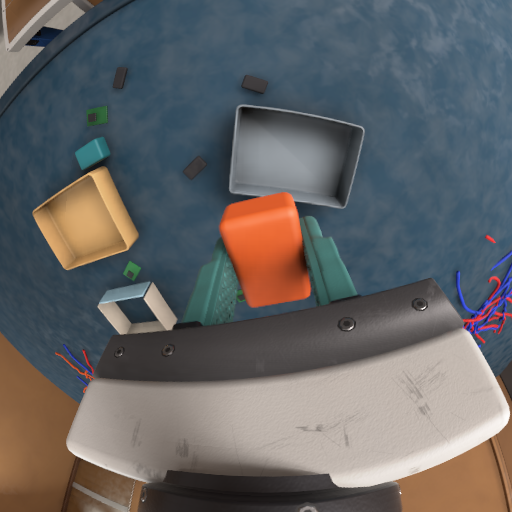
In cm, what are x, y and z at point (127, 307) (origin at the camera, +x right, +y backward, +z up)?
(-33.5, -56.9, -13.4)

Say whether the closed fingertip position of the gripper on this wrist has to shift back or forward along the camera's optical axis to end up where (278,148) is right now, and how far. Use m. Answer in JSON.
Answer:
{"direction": "forward", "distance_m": 0.202}

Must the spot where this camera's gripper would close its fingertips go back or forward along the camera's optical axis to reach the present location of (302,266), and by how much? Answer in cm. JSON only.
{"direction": "back", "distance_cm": 2.4}

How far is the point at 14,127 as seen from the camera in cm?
29.9

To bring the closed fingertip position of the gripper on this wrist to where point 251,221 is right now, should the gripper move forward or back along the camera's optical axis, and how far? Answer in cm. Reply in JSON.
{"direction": "back", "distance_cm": 3.7}

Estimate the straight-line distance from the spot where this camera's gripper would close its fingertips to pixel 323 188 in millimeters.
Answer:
277

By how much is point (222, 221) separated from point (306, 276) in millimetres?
55

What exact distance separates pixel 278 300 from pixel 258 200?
0.192 ft

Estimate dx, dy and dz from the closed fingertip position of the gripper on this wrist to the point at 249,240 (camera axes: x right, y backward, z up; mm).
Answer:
(-11, 32, -3)

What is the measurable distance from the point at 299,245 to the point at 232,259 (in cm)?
3.5

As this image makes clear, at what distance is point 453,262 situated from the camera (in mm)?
461

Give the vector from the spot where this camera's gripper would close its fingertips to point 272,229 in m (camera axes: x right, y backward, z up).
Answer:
(0.000, 0.036, 0.003)

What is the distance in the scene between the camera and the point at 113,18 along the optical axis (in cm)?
21.7

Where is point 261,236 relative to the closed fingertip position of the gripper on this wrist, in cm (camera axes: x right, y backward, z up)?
(-0.5, 3.3, -0.1)

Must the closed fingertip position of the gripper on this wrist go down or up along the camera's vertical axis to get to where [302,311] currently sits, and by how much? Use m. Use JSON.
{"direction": "down", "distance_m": 0.025}

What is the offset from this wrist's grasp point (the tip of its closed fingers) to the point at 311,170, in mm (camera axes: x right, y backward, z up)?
(82, -219, 127)

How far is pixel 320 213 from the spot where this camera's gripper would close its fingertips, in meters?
0.291

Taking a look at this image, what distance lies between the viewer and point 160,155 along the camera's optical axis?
364mm

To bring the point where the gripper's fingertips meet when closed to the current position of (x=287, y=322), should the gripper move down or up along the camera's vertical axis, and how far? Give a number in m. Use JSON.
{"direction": "down", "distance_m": 0.028}

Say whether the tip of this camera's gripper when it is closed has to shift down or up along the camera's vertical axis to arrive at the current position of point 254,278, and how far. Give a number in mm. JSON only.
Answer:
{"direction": "down", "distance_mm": 22}
